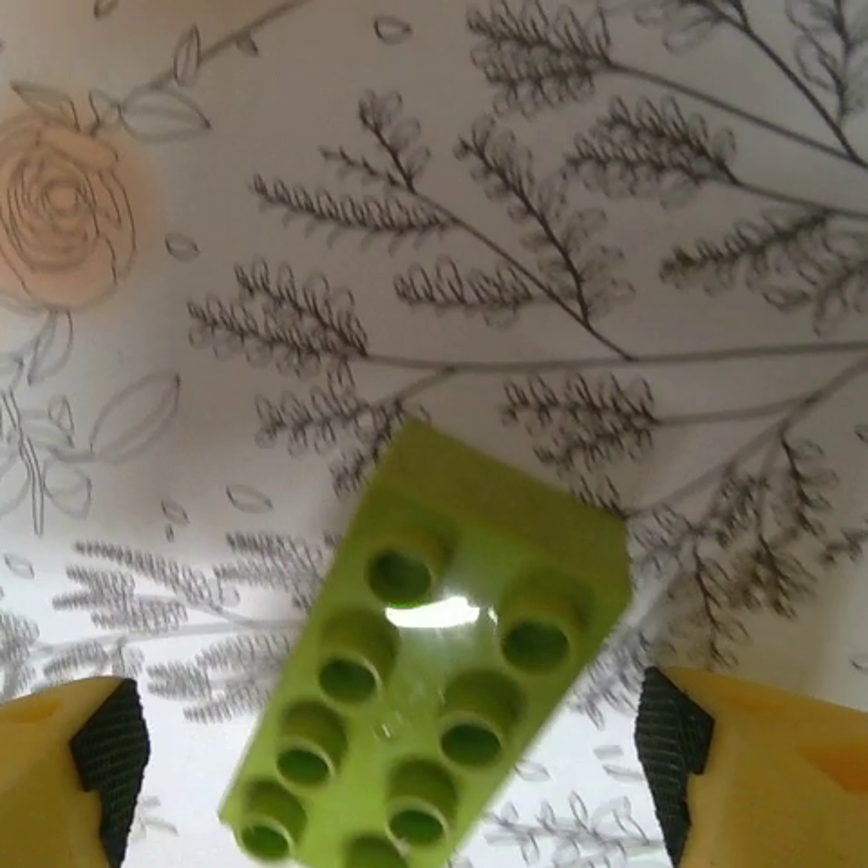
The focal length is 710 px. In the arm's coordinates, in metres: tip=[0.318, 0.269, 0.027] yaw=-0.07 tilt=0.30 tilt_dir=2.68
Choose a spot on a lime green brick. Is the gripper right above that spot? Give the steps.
Lime green brick: pixel (442, 688)
Where the gripper would land: (392, 702)
Error right in the image ≈ 0.007 m
Error up in the image ≈ 0.009 m
Image right, in the arm's axes = (cos(yaw), sin(yaw)) = (cos(-0.07), sin(-0.07)) = (0.998, -0.070)
Image up, in the arm's axes = (-sin(yaw), cos(yaw)) = (0.070, 0.998)
Move = error right · image right + error up · image up = 0.007 · (0.998, -0.070) + 0.009 · (0.070, 0.998) = (0.008, 0.008) m
New position = tip + move = (0.318, 0.269) + (0.008, 0.008) = (0.326, 0.277) m
Distance to move = √(0.008² + 0.008²) = 0.011 m
Lined up (within 0.02 m)? 0.011 < 0.02, so yes
